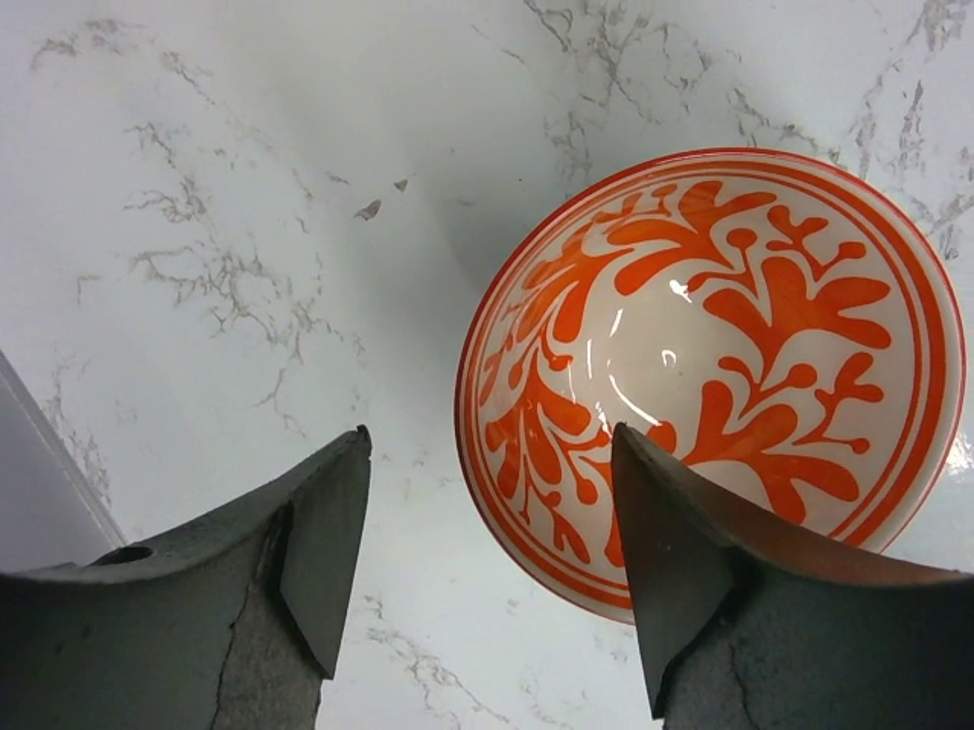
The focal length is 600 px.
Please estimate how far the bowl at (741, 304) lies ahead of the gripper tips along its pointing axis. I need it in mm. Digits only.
40
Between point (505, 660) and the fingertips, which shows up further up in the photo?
the fingertips
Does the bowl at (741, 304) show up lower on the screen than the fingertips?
no
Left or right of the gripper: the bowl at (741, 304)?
right
